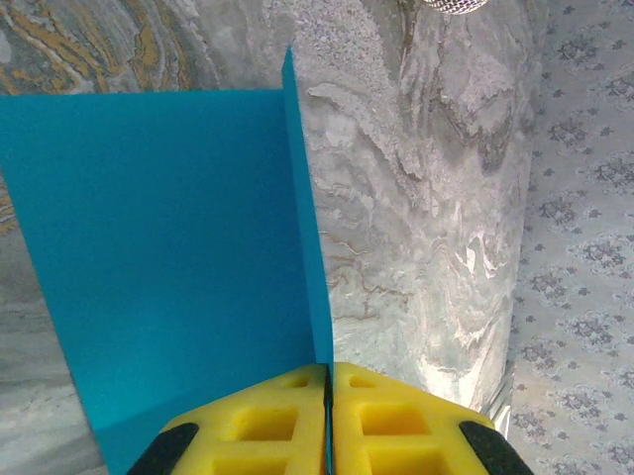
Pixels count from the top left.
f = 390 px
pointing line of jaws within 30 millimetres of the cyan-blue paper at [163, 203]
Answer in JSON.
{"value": false}
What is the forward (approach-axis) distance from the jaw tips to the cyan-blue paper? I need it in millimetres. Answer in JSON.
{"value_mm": 34}
